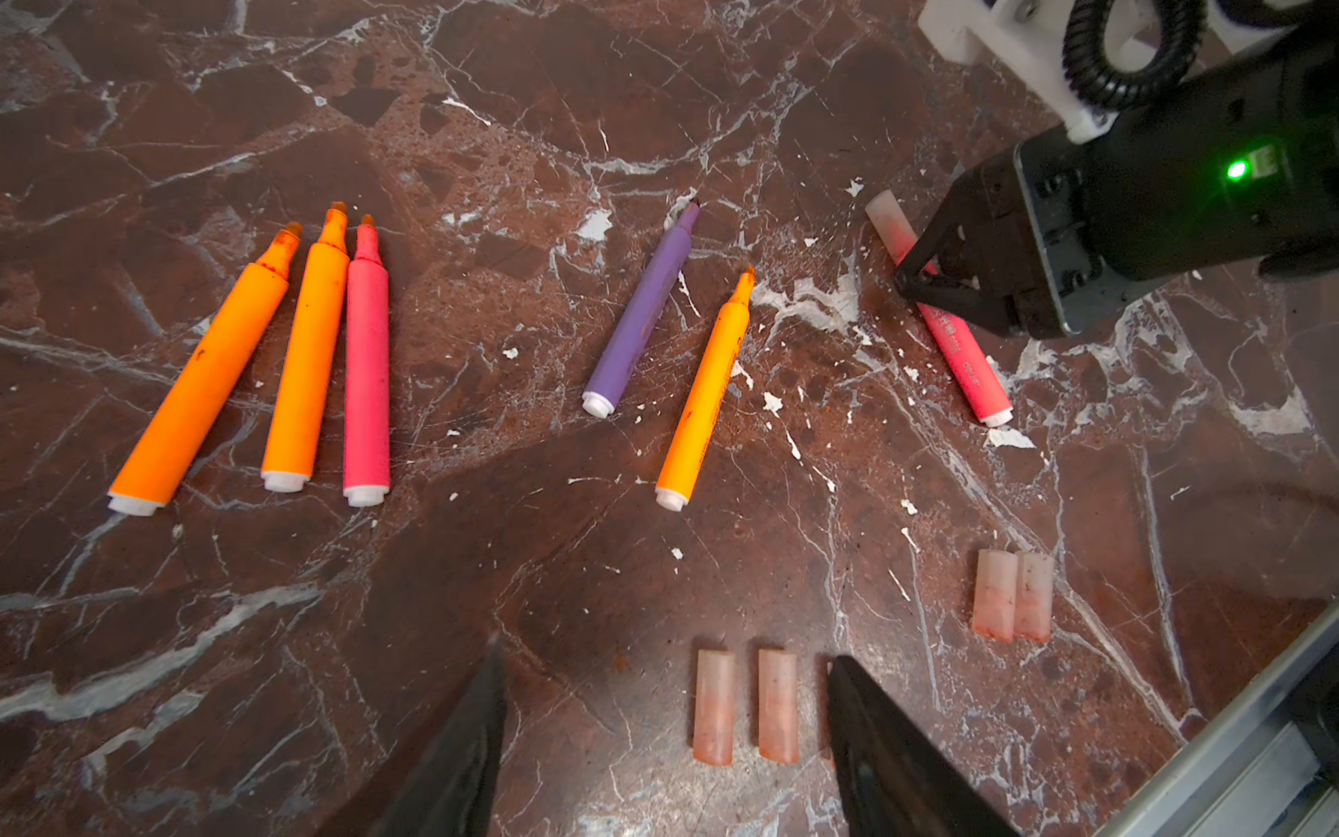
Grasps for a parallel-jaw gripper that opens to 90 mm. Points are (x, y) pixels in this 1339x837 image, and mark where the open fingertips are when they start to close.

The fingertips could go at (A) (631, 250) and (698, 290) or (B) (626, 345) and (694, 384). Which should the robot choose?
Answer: A

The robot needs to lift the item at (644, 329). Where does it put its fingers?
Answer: [[615, 286], [682, 321]]

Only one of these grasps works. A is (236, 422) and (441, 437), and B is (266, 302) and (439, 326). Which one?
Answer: A

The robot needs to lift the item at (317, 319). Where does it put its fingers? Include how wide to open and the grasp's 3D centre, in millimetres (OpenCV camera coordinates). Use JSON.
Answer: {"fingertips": [[280, 342], [420, 356]], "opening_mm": 56, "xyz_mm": [-137, -27, 203]}

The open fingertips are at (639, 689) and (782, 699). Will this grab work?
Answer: No

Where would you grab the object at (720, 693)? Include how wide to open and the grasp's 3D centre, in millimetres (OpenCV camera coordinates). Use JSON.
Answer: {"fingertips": [[705, 596], [723, 820]], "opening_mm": 76, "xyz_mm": [19, 108, 190]}

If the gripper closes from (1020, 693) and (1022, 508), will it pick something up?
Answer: Yes

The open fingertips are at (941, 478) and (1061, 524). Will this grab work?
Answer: No

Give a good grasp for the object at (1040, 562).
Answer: [[946, 566], [1061, 620]]

